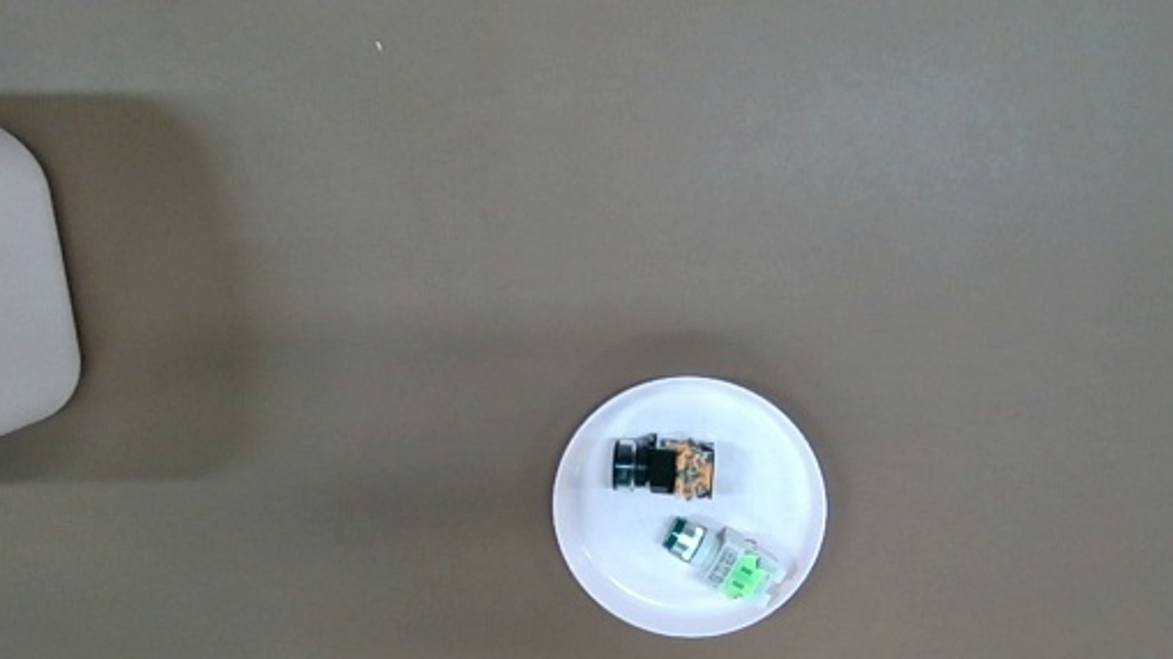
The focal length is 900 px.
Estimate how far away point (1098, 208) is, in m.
0.561
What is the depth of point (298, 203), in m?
0.577
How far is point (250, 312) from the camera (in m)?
0.595
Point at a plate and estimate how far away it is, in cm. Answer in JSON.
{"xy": [768, 498], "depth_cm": 60.5}
